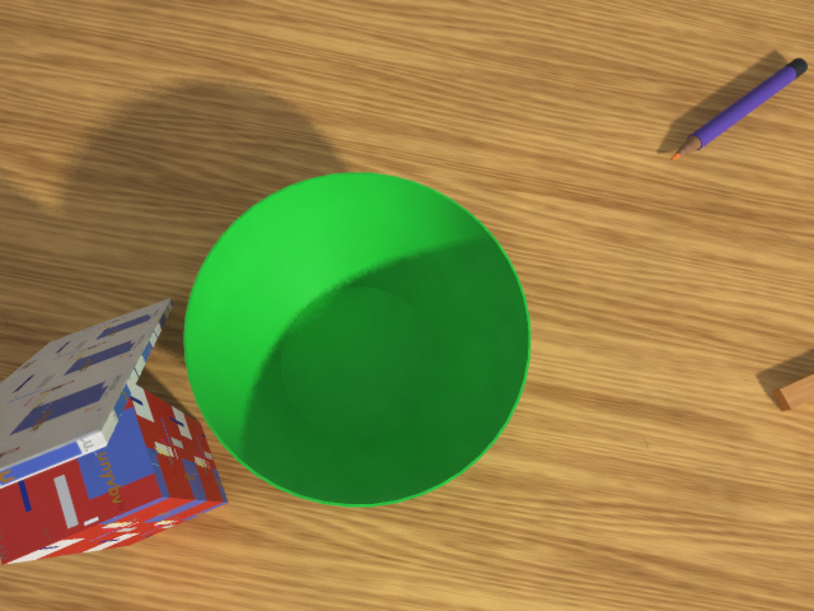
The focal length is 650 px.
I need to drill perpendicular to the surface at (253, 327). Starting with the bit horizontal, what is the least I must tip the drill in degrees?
31
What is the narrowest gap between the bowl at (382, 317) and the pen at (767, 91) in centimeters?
15.4
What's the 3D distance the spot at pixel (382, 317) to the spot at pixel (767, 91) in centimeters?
27.0
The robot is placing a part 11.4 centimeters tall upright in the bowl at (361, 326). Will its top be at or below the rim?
No.
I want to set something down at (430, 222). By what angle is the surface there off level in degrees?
68
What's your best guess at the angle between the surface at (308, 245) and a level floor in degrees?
61
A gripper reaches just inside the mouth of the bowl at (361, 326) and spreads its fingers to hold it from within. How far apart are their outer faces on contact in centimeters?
13.8
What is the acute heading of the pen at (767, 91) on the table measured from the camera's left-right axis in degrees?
37
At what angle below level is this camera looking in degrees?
72
